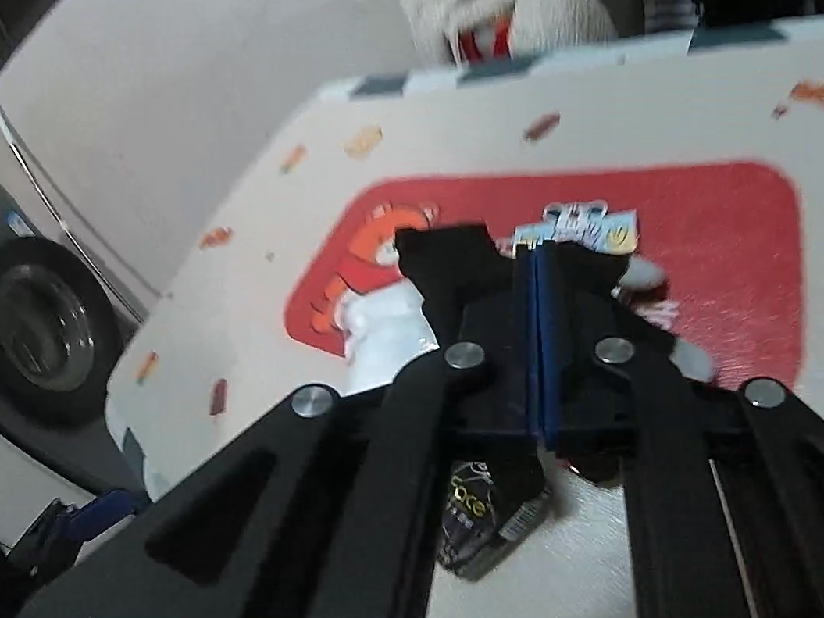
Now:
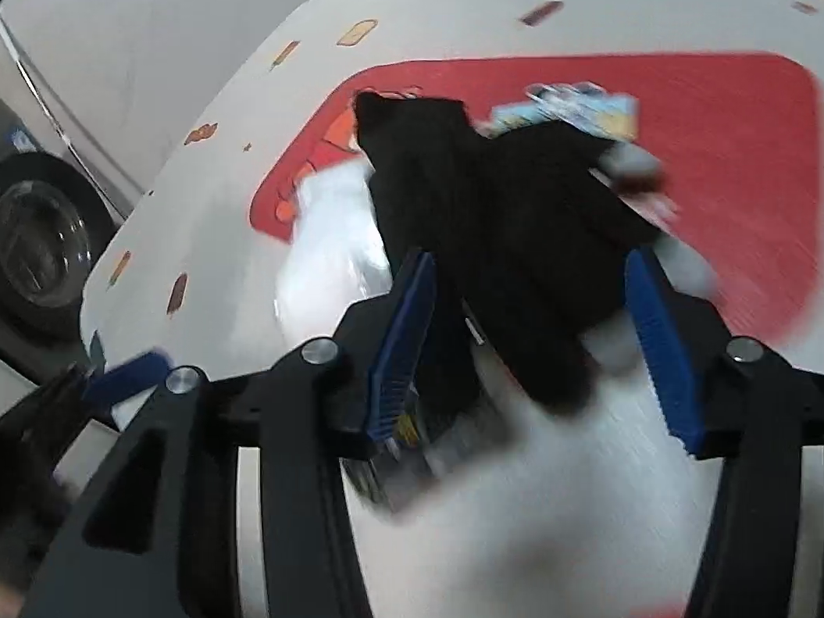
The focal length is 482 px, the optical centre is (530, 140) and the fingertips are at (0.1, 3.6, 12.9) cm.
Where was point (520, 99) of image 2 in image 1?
[534, 219]
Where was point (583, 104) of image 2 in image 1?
[592, 223]
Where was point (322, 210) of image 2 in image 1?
[385, 339]
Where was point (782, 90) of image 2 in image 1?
[764, 192]
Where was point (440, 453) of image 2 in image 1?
[511, 526]
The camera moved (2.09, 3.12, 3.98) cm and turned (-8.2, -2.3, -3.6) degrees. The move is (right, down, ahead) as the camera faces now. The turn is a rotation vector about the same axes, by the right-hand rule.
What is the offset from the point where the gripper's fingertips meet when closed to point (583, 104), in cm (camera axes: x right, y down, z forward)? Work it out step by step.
In image 1: (592, 223)
Lens distortion: small
Without the rotation = (592, 223) rotated by (8.2, 2.3, 3.6) degrees = (608, 158)
Disparity in y = 158 - 104 = 54 px
Pixels from centre = 158 - 140 = 18 px
Depth = (focal length · move down - pixels from centre · move ahead) / disparity = (482 · 3.12 - 18 · 3.98) / 54 = (1503.84 - 71.64) / 54 = 1432.2 / 54 = 26.5 cm
Right of the camera = (x - centre x) · depth / focal length = (583 - 530) · 26.5 / 482 = 2.9 cm
Down from the camera = (y - centre y) · depth / focal length = (104 - 140) · 26.5 / 482 = -2.0 cm
From the fingertips = (right, down, depth) - fingertips = (2.9, -2.0, 26.5) - (0.1, 3.6, 12.9) = (2.8, -5.6, 13.6) cm
Between the fingers? no
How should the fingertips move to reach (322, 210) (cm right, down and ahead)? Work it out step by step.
In image 1: (385, 339)
Lens distortion: large, but it mostly cancels out here
Without the rotation = (385, 339) rotated by (8.2, 2.3, 3.6) degrees = (402, 252)
Disparity in x = 402 - 322 = 80 px
Pixels from centre = 402 - 530 = -128 px
Depth = (focal length · move right - pixels from centre · move ahead) / disparity = (482 · 2.09 - (-128) · 3.98) / 80 = (1007.38 - (-509.44)) / 80 = 1516.82 / 80 = 19.0 cm
Right of the camera ≈ -8.8 cm
Down from the camera ≈ 3.0 cm
From the fingertips = (right, down, depth) - fingertips = (-8.8, 3.0, 19.0) - (0.1, 3.6, 12.9) = (-8.9, -0.6, 6.1) cm
Between the fingers? no
